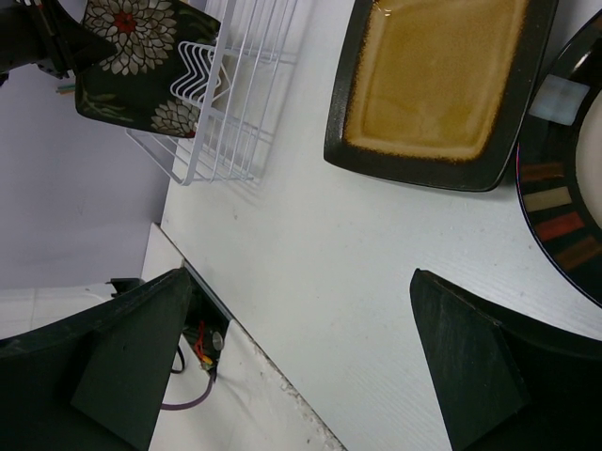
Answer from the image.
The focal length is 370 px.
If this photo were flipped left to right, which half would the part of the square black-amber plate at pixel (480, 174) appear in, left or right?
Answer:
left
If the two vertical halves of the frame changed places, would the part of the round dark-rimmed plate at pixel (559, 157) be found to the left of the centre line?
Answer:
yes
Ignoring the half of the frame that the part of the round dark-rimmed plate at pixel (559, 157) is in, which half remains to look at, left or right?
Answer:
left
